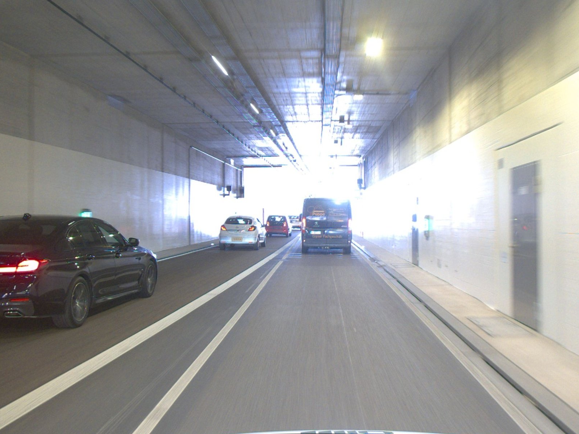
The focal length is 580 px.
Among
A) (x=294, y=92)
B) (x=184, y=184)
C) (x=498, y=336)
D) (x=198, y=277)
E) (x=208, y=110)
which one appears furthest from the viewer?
(x=184, y=184)

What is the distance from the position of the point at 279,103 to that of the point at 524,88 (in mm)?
11886

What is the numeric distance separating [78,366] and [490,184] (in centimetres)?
709

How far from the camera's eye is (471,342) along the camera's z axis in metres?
7.43

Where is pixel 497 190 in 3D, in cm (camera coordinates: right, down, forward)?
(343, -42, 947)

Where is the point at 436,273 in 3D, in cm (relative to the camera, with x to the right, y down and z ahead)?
(378, 137, 1483)

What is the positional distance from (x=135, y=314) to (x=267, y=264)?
900 cm

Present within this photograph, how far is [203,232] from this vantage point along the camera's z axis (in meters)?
30.7

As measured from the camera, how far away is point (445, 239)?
13769 mm

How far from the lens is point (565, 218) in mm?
6856

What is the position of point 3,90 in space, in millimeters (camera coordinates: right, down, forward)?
(-6035, -2545, 12613)

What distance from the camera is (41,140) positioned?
1416 centimetres

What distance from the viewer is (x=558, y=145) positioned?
709cm

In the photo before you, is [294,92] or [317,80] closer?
[317,80]

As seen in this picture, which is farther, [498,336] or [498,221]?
[498,221]

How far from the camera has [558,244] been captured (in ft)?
23.3

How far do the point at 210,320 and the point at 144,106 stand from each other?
41.2 ft

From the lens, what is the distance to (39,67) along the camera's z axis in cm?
1407

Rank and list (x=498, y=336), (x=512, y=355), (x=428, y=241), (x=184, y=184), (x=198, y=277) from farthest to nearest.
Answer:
(x=184, y=184) > (x=428, y=241) > (x=198, y=277) > (x=498, y=336) > (x=512, y=355)

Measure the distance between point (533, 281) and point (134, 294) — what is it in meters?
6.36

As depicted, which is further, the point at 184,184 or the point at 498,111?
the point at 184,184

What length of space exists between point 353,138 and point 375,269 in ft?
41.7

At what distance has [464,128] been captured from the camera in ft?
38.6
